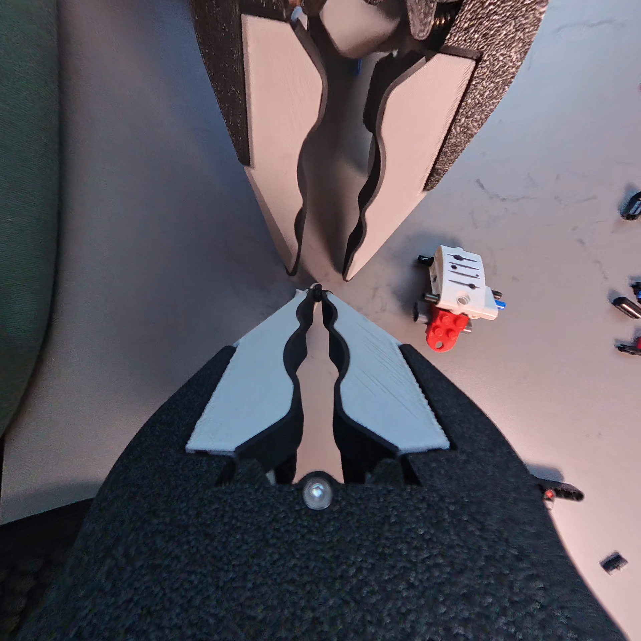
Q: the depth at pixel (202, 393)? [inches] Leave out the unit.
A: 3.0
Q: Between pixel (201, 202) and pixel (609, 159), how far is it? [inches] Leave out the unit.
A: 9.8
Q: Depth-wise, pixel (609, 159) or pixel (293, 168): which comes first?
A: pixel (293, 168)
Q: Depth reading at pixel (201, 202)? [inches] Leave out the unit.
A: 6.4
